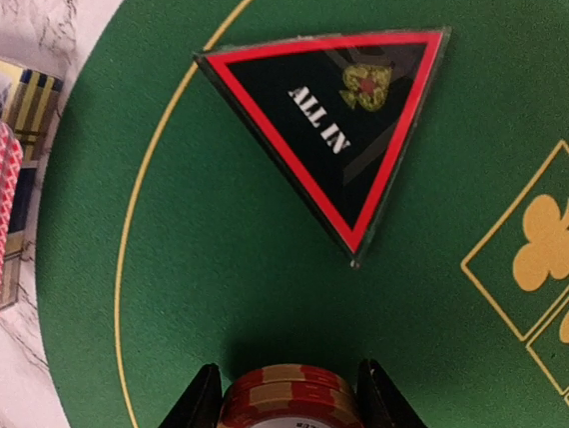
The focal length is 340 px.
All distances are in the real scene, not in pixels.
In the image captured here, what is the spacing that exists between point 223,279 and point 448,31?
9.4 cm

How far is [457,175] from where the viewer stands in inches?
3.51

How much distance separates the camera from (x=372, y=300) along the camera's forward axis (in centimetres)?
9.5

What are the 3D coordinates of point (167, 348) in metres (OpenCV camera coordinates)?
(-0.038, 0.044, 0.102)

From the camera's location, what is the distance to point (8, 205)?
0.262 ft

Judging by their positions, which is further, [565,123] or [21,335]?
[21,335]

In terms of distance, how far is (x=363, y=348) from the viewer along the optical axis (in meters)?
0.098

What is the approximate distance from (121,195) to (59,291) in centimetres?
4.6

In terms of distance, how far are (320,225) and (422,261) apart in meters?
0.034

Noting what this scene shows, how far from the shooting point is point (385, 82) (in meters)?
0.077

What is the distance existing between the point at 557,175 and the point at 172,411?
0.129 meters

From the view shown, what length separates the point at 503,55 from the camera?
0.083 metres

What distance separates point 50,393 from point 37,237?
0.073m

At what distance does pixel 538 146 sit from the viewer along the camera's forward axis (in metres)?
0.086

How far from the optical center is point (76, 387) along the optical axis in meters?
0.109

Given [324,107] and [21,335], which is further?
[21,335]

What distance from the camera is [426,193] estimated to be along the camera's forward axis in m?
0.090

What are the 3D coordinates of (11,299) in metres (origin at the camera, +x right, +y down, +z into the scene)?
(-0.107, 0.034, 0.103)

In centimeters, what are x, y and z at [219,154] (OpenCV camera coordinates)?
(-1.8, -1.6, 9.3)

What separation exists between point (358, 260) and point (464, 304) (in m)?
0.041
